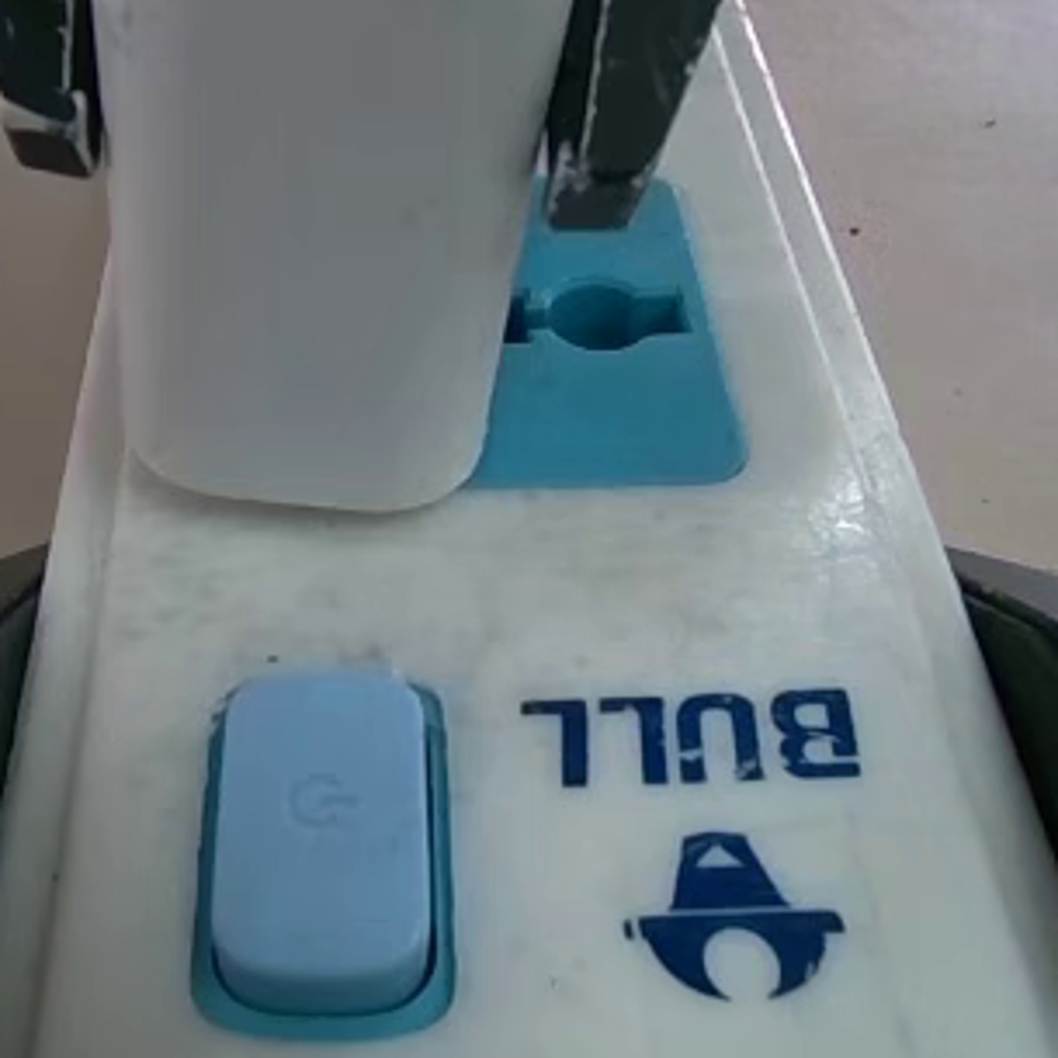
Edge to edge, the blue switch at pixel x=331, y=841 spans 12 mm.
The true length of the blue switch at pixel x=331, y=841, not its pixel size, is 19 mm.
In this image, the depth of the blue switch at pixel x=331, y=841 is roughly 73 mm.
